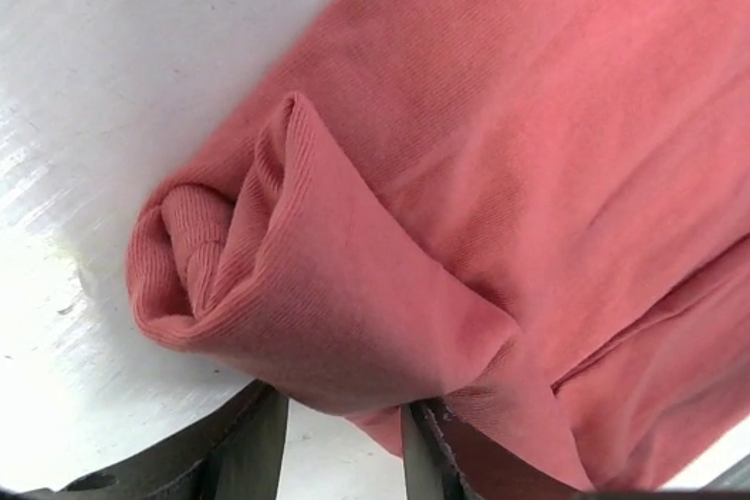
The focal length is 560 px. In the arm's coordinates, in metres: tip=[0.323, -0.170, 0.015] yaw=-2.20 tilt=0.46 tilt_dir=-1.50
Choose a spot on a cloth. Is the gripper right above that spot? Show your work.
Cloth: at (519, 195)
Where the gripper would land: (342, 382)
Error right in the picture ≈ 0.045 m
Error up in the picture ≈ 0.048 m
Picture right, in the arm's axes = (cos(yaw), sin(yaw)) = (cos(-2.20), sin(-2.20)) = (-0.589, -0.808)
Picture up, in the arm's axes = (-sin(yaw), cos(yaw)) = (0.808, -0.589)
Move = error right * picture right + error up * picture up = 0.045 * (-0.589, -0.808) + 0.048 * (0.808, -0.589) = (0.012, -0.065) m
New position = tip + move = (0.323, -0.170) + (0.012, -0.065) = (0.335, -0.235) m
Distance to move = sqrt(0.012^2 + (-0.065)^2) = 0.066 m
Lined up (within 0.02 m)? 0.066 >= 0.02, so no
